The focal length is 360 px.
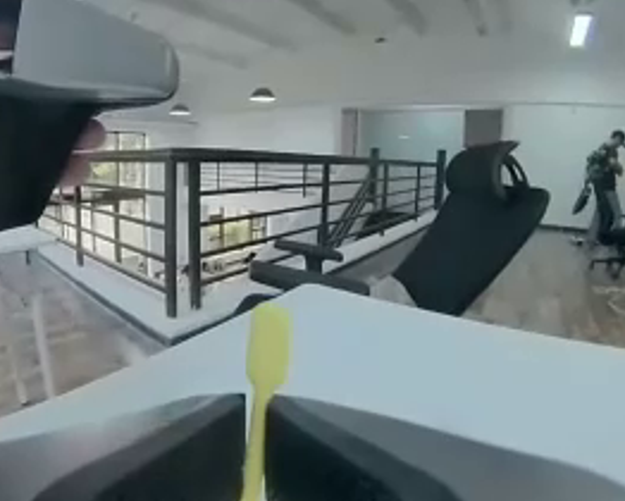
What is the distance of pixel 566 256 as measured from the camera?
3.46 metres

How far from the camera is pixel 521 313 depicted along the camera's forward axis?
7.399ft

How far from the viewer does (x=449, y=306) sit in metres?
0.80

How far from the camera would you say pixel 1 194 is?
0.11 meters

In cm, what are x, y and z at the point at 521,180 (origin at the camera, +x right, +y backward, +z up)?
(51.5, -82.4, 16.2)

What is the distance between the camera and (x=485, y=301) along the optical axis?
2462mm

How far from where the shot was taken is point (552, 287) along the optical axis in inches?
105.09

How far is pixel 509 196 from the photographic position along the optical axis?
0.82m

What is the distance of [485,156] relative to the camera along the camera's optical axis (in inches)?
33.53

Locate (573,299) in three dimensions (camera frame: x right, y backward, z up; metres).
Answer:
(1.945, -2.441, -0.393)

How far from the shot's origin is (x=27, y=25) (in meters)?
0.08
